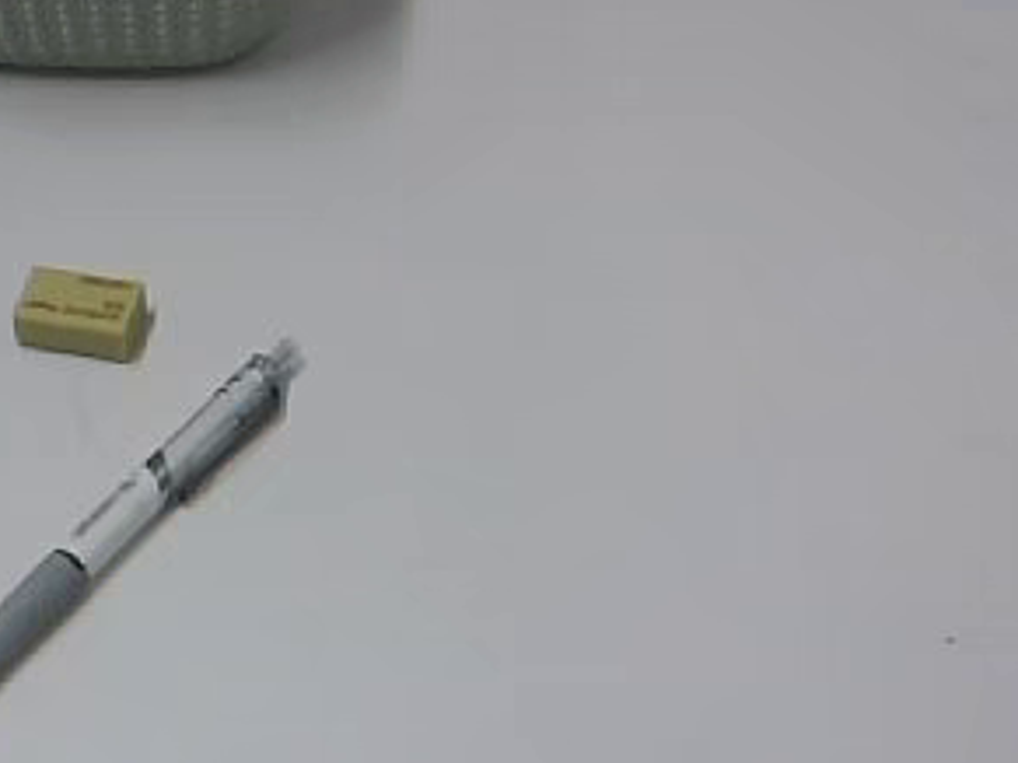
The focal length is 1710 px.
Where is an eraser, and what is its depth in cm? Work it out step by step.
Location: (85, 313)
Opposite edges: (20, 303), (147, 325)
Size in the image = √((147 - 20)² + (325 - 303)²) = 129 px
Actual size ≈ 3.5 cm
Distance = focal length × actual size / size in the image = 1710 × 3.5 / 129 = 46.4 cm
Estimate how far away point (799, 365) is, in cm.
46.1
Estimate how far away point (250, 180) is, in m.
0.511
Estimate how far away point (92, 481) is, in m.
0.439
